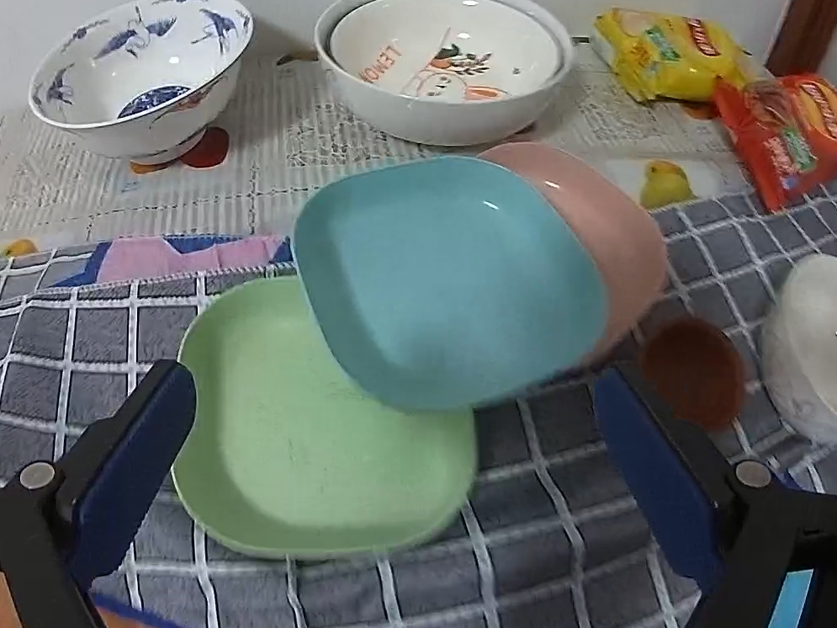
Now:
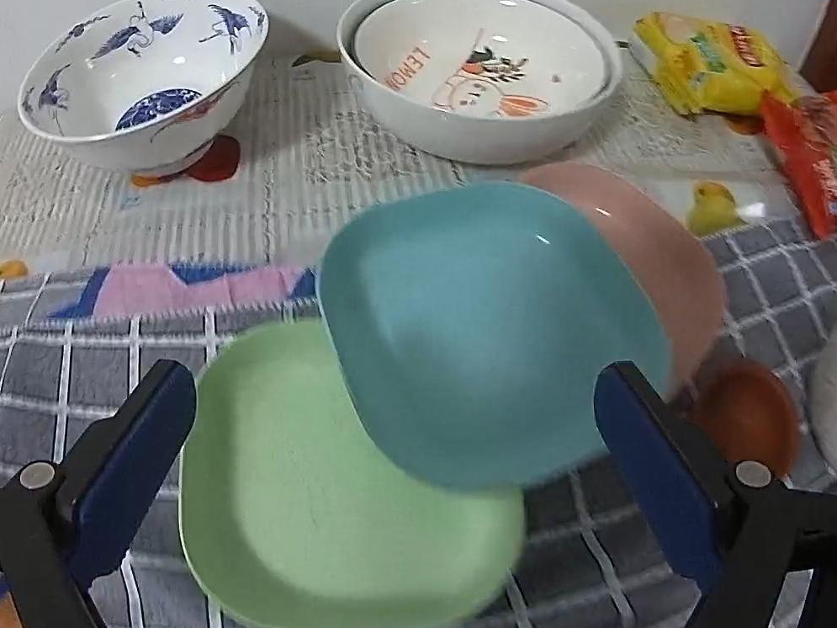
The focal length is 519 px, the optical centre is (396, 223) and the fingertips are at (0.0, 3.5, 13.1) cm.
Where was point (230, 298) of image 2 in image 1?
[218, 264]
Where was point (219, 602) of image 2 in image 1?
[204, 527]
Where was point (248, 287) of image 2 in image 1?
[235, 254]
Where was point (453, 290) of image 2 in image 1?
[417, 253]
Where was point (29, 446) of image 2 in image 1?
[36, 399]
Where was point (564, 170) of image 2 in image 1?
[521, 149]
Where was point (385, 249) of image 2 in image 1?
[354, 217]
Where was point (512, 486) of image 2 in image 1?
[464, 408]
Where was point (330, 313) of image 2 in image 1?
[305, 272]
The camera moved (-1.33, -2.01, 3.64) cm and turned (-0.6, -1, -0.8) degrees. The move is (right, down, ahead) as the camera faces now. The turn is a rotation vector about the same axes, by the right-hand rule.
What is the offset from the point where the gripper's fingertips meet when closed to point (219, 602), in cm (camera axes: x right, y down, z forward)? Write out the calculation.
Same point in image 1: (204, 527)
Lens distortion: too large to triangulate
Depth ≈ 15.3 cm
Right of the camera ≈ -6.9 cm
Down from the camera ≈ 14.7 cm
Offset = (right, down, depth) - fingertips = (-6.9, 14.7, 15.3) - (0.0, 3.5, 13.1) = (-6.9, 11.2, 2.2) cm
Between the fingers? no
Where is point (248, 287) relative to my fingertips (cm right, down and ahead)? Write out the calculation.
Same point in image 1: (235, 254)
Lens distortion: small
Corrected for the turn = (235, 254) rotated by (0.6, 1, 0.8) degrees = (245, 246)
Shift in y = 246 - 287 = -41 px
Pixels from centre = 246 - 223 = 23 px
Depth = (focal length * move down - pixels from centre * move ahead) / shift = (519 * (-2.01) - 23 * 3.64) / (-41) = (-1043.19 - 83.72) / (-41) = -1126.91 / (-41) = 27.5 cm
Right of the camera ≈ -8.1 cm
Down from the camera ≈ 3.5 cm
Offset = (right, down, depth) - fingertips = (-8.1, 3.5, 27.5) - (0.0, 3.5, 13.1) = (-8.1, 0.0, 14.4) cm
Between the fingers? no
